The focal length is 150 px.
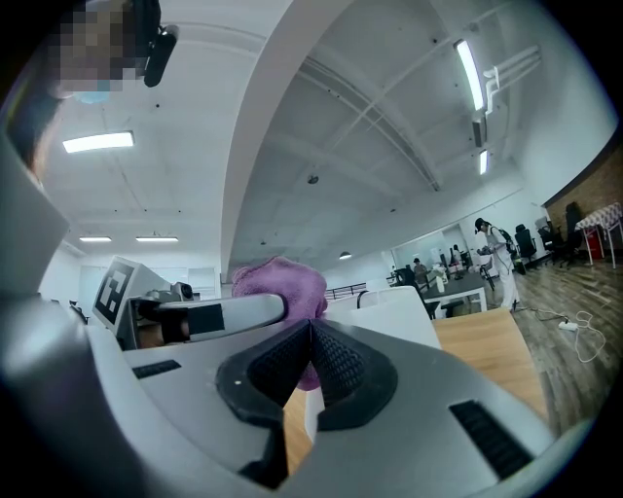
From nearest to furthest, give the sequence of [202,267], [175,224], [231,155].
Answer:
[231,155] < [175,224] < [202,267]

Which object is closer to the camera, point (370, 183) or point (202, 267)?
point (370, 183)

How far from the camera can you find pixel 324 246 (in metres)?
7.537

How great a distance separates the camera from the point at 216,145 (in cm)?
207.4

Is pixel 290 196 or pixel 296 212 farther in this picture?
pixel 296 212

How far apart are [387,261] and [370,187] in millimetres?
3511

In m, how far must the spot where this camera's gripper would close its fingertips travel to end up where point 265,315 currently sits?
0.034

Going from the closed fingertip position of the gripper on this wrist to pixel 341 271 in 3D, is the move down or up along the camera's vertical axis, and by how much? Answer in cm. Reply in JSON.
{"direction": "down", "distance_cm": 110.8}

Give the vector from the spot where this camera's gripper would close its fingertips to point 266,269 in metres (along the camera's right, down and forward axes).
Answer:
(-0.042, -0.029, 0.051)

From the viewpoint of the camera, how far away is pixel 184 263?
4.282 metres

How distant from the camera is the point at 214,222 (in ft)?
14.400

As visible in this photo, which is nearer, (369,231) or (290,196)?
(290,196)

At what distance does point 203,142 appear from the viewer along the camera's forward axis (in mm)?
1934

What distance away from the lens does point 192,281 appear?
4.263m

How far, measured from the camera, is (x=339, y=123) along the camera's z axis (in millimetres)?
2101

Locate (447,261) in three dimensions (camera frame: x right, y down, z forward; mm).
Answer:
(5006, 482, 4227)

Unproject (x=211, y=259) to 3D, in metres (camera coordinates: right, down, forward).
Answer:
(-3.667, 0.415, 4.847)

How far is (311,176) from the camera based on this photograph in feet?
7.912

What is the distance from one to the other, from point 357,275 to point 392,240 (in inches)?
86.26

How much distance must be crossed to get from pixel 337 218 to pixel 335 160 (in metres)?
2.795

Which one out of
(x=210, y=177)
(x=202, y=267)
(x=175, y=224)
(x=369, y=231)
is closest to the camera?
(x=210, y=177)

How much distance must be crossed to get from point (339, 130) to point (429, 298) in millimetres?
3034

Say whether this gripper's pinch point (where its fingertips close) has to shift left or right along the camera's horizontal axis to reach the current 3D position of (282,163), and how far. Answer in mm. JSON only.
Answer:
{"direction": "left", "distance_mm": 580}

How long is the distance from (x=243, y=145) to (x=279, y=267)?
1.179m

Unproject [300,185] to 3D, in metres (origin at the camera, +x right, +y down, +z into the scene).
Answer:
(-0.262, -1.594, 3.550)

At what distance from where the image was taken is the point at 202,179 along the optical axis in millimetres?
2715

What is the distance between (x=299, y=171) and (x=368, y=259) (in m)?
4.945
